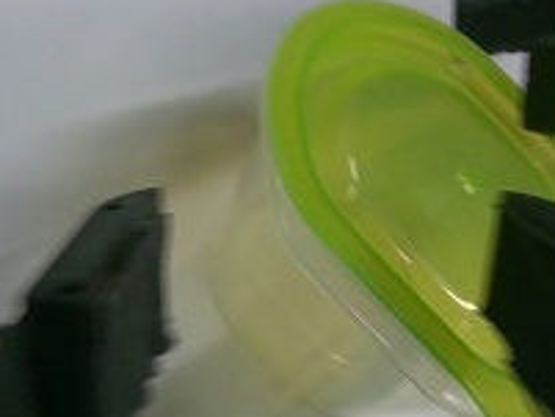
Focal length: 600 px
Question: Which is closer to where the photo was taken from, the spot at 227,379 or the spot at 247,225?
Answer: spot at 227,379

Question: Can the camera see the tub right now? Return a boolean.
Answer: True

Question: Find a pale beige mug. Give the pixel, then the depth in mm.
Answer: Not in this picture.

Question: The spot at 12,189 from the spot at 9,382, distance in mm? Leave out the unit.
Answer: 92

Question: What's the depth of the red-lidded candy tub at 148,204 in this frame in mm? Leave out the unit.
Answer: Not in view.

